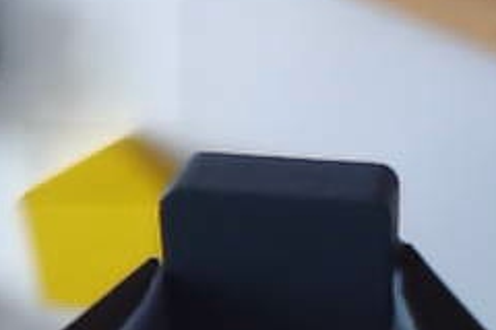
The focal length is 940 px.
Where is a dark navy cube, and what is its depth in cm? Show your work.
Pixel: (277, 246)
Edge pixels: (166, 267), (390, 282)
Apparent size = √((390 − 166)² + (282 − 267)²) = 225 px
Real size ≈ 2.9 cm
Depth = focal length × real size ÷ apparent size = 940 × 2.9 ÷ 225 = 12.1 cm
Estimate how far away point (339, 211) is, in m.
0.113
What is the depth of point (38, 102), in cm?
19.5
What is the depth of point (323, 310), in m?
0.118
